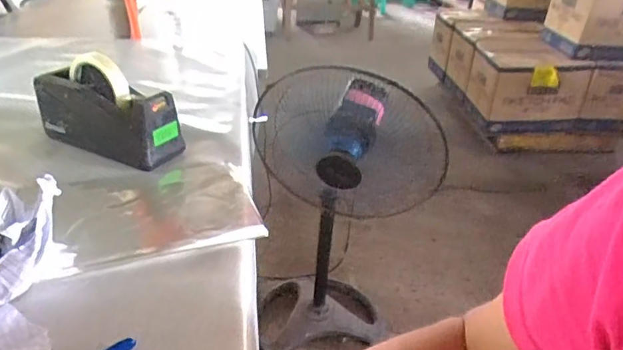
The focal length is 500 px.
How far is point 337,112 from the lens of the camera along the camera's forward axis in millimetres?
929

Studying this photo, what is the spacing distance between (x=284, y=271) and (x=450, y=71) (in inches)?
60.59

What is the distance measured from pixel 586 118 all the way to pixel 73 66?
1951mm

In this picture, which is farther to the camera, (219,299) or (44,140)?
(44,140)

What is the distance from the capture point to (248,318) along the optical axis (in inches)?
17.88

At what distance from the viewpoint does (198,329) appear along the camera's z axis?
0.43 m

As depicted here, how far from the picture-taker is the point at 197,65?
3.499 ft

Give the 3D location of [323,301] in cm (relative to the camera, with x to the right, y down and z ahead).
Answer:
(3.5, 36.2, 141.4)

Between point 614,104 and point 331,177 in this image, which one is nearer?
point 331,177

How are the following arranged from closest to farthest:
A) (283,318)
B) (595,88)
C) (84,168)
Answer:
(84,168)
(283,318)
(595,88)

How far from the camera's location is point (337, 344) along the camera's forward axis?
137.1 centimetres

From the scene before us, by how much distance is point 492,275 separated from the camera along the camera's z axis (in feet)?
5.57

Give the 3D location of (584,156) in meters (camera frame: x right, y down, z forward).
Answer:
(1.131, -0.076, 2.056)

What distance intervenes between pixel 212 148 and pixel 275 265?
982mm

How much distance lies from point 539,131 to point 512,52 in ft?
1.14

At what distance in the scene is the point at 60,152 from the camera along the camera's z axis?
663 mm

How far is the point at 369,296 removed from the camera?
1.51 m

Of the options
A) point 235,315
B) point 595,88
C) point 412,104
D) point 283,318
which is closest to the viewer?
point 235,315

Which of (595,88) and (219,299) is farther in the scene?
(595,88)

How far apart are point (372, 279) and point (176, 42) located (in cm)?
95.3

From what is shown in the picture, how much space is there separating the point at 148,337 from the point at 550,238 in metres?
0.32

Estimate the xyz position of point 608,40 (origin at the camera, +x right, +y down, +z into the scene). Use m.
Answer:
(1.029, -0.468, 1.720)

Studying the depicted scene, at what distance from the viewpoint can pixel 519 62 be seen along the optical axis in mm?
1888
